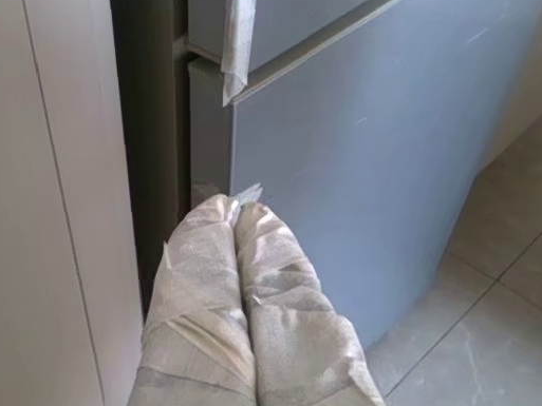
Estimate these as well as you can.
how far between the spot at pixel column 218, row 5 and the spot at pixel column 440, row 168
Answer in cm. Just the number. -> 60.1
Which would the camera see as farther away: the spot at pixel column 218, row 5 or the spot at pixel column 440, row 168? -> spot at pixel column 440, row 168
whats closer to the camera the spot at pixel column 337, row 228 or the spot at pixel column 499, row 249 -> spot at pixel column 337, row 228
